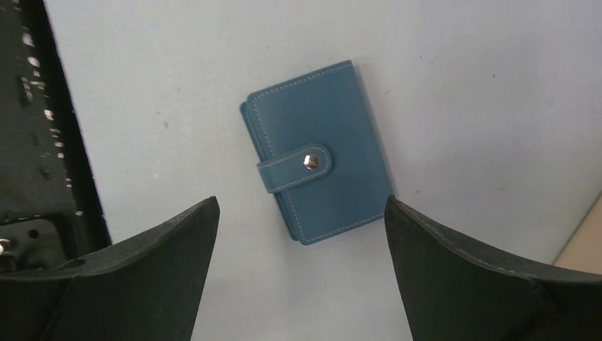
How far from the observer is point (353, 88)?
191 millimetres

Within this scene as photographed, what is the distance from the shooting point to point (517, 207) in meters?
0.235

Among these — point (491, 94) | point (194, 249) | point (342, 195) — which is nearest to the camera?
point (194, 249)

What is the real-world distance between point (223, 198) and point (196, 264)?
9.7cm

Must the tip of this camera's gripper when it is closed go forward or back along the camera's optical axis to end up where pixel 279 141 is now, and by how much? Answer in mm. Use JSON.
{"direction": "forward", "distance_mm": 40}

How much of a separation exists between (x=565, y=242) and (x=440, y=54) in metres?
0.182

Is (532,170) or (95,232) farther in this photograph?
(532,170)

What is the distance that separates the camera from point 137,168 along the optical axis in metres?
0.207

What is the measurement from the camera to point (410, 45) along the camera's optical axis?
0.211 meters

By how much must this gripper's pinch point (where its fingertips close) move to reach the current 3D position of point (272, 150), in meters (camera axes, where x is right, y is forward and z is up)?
(-0.017, 0.041, 0.030)

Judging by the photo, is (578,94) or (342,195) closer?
(342,195)

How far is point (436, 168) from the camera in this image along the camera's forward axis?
225 mm

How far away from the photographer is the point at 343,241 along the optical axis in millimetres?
227

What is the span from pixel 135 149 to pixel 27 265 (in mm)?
106

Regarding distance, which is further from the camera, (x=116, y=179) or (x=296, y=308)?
(x=296, y=308)

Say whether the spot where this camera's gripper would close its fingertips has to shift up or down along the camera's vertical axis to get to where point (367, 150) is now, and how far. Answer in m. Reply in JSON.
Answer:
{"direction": "up", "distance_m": 0.030}

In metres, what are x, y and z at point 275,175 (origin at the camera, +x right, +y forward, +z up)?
(-0.017, 0.192, -0.003)

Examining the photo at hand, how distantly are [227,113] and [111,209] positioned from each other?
10.5 centimetres

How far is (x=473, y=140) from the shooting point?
224 mm

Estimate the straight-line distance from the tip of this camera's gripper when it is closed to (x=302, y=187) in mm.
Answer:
46

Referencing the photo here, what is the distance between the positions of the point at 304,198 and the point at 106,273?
0.137m

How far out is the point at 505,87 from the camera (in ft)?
0.724

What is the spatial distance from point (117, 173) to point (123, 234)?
4.3cm

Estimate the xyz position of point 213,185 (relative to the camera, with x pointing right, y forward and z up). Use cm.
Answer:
(-6.3, 21.3, -1.0)

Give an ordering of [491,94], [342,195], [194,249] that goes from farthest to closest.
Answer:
[491,94], [342,195], [194,249]

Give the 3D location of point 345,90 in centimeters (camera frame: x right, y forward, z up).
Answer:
(2.6, 19.0, 5.0)

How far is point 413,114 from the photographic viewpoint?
0.218 meters
